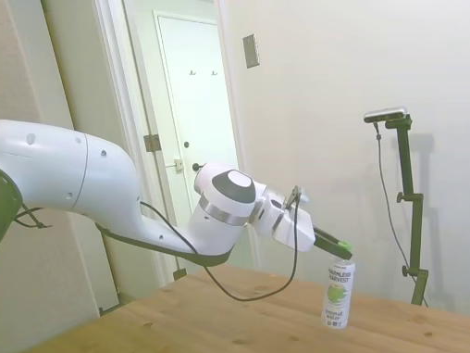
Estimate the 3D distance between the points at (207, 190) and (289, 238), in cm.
17.2
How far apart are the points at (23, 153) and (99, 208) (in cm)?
11.1
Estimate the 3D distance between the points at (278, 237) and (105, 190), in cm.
31.4
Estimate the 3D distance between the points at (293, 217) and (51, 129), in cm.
45.3
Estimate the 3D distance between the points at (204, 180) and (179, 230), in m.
0.106
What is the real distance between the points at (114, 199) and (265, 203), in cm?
30.0
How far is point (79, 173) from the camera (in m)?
0.457
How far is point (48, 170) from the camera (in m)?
0.437
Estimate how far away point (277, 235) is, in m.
0.682
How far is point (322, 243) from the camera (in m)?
0.746
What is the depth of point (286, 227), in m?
0.674
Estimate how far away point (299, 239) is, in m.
0.674
